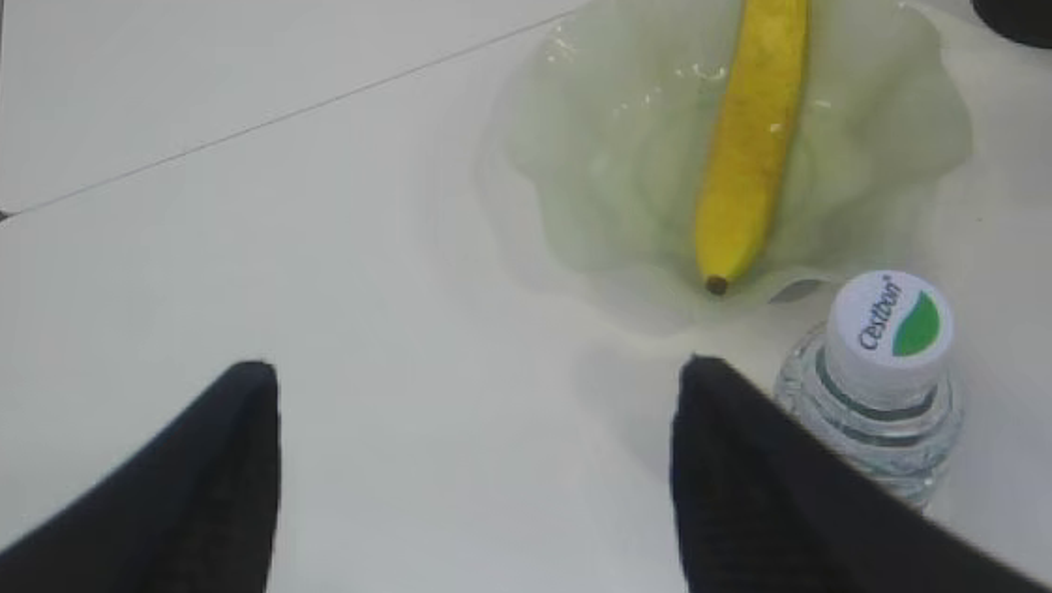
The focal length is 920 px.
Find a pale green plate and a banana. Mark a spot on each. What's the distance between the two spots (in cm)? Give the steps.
Pale green plate: pixel (587, 119), depth ~ 51.8 cm
Banana: pixel (752, 104), depth ~ 47.9 cm
Offset across the image ~ 8.0 cm
Depth offset = 51.8 - 47.9 = 3.9 cm
Total distance = sqrt(offset across the image**2 + depth offset**2) = sqrt(8.0**2 + 3.9**2) = 8.9 cm
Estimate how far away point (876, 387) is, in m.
0.26
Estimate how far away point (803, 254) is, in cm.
45.4
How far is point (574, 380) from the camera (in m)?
0.46
